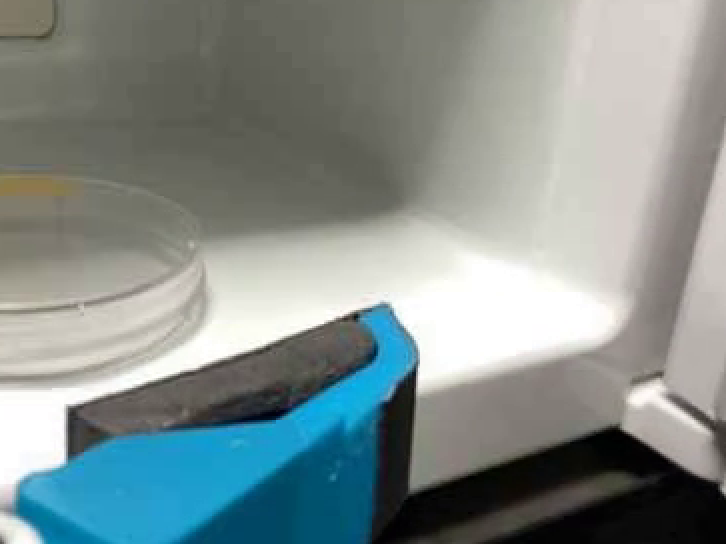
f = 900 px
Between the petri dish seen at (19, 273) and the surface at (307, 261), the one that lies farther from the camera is the surface at (307, 261).
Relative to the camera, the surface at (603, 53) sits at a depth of two hundred fifty-nine millimetres.
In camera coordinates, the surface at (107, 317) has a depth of two hundred twenty-three millimetres.
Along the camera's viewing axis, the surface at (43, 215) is two hundred ninety-seven millimetres out.
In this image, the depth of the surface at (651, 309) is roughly two hundred seventy-four millimetres.
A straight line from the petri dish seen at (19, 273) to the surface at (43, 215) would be thirty-six millimetres long.
